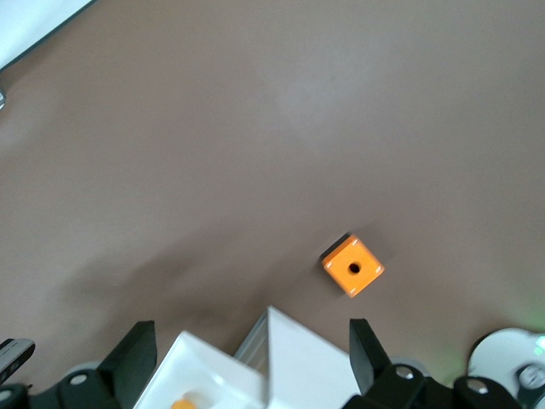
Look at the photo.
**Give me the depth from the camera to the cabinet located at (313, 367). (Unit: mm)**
508 mm

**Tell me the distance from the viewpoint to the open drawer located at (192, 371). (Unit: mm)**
424 mm

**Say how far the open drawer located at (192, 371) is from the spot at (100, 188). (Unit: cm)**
38.6 cm

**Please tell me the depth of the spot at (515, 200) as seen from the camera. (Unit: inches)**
24.3 in

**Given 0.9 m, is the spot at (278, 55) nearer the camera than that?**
yes

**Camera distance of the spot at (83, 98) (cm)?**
59.9 cm

